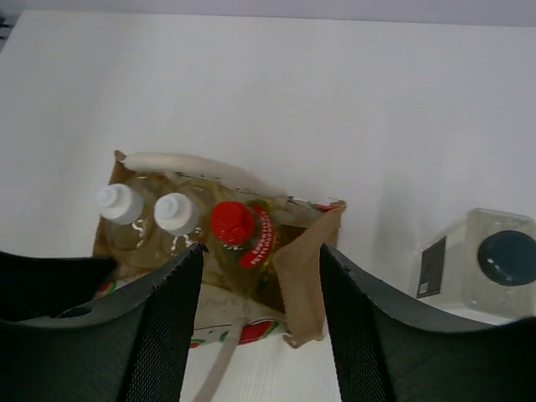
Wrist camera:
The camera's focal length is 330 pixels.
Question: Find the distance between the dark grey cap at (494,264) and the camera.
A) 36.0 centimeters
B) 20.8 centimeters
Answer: B

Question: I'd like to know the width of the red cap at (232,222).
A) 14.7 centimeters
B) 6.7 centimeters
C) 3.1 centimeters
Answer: C

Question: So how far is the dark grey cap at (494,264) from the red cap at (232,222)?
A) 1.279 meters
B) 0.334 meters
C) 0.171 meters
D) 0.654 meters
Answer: C

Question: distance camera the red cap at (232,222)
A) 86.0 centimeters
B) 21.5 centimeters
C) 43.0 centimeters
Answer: B

